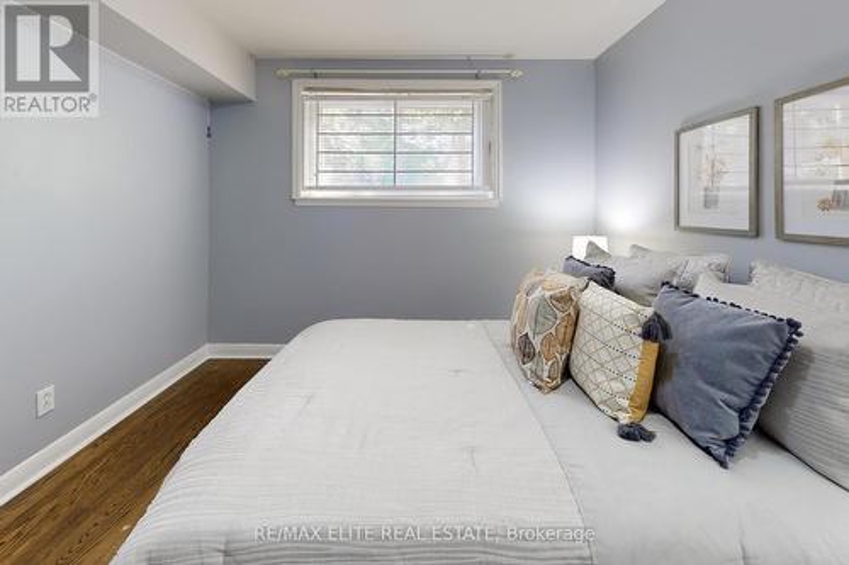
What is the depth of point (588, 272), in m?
2.10
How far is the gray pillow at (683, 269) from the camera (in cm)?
199.4
